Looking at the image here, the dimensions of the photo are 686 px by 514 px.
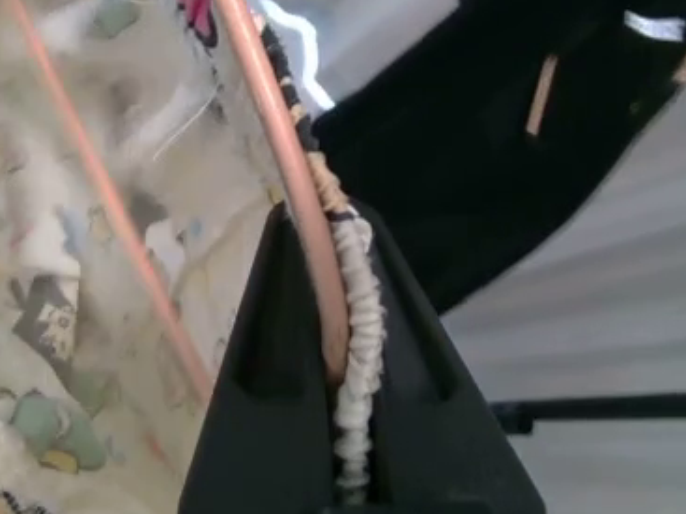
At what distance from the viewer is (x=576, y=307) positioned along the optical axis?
1151 millimetres

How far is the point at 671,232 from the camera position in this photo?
3.293ft

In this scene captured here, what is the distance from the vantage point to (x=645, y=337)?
3.493ft

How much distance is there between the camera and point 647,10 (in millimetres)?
438

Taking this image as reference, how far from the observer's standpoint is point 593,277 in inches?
43.93

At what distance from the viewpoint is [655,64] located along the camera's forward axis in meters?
0.42

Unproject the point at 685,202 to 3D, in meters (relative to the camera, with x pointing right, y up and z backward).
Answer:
(0.510, 0.084, -0.980)

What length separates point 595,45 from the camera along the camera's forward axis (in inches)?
17.99

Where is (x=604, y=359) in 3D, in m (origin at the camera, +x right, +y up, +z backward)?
(0.447, -0.175, -1.124)

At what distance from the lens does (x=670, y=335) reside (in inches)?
40.81

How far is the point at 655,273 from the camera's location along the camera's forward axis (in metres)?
1.04
